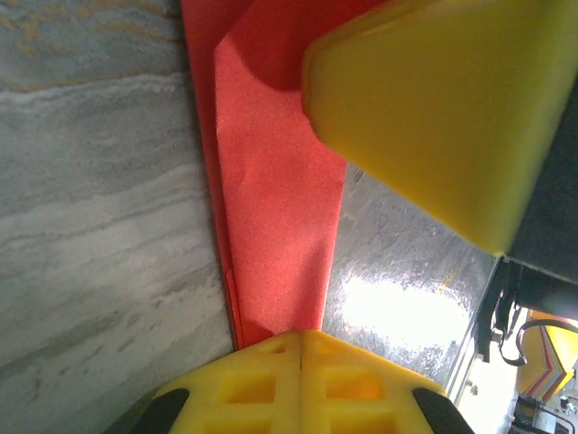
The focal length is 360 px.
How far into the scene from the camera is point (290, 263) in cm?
8.4

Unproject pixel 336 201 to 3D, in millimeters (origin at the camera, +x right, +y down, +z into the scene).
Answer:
(12, -4, 90)

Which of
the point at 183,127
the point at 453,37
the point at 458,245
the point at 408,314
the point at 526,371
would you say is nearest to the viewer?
the point at 453,37

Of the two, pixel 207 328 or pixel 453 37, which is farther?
pixel 207 328

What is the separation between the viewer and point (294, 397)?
2.39 inches

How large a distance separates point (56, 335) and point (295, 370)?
0.136 ft

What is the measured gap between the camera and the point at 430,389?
62 millimetres

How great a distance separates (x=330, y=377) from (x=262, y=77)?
59 millimetres

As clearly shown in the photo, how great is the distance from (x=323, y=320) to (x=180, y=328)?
0.053 meters

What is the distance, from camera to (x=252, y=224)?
75 mm

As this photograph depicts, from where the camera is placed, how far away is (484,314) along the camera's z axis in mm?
313

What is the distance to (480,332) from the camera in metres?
0.318

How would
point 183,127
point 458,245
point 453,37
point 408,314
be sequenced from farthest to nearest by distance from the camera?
point 458,245
point 408,314
point 183,127
point 453,37

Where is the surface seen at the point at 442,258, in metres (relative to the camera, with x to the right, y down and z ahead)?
(0.086, 0.023, 0.199)

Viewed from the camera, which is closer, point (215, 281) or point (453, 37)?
point (453, 37)

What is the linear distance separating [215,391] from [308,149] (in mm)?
52

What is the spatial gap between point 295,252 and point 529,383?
33.18 inches

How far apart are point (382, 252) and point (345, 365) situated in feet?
0.237

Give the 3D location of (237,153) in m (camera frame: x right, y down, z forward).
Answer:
(-0.010, -0.012, 0.069)

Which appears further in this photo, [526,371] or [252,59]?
[526,371]

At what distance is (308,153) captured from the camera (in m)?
0.080

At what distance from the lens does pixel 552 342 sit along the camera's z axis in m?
0.629

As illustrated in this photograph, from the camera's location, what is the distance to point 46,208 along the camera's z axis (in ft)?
0.164
